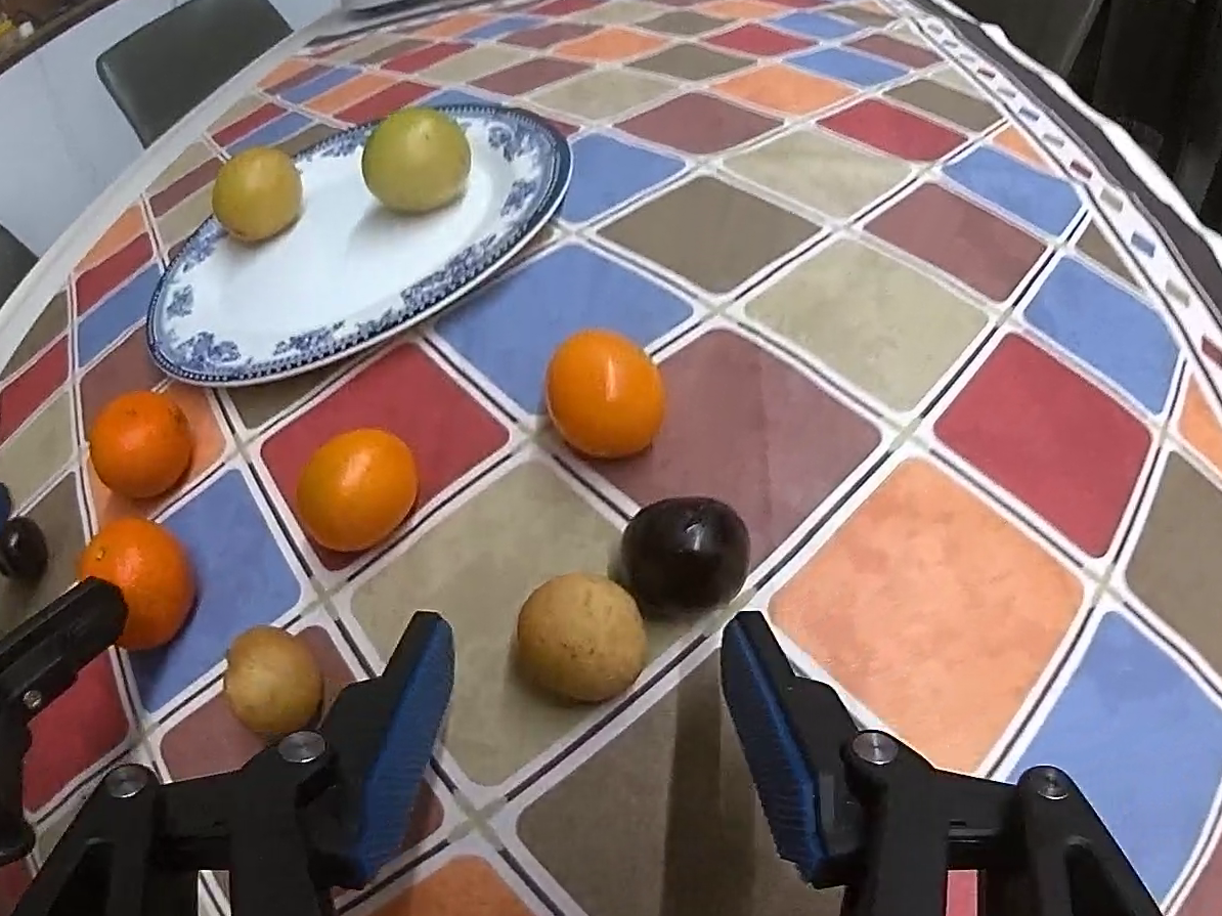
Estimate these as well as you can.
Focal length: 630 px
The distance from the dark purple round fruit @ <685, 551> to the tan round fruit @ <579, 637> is 2.9 cm.
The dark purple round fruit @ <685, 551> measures 3.0 cm across.
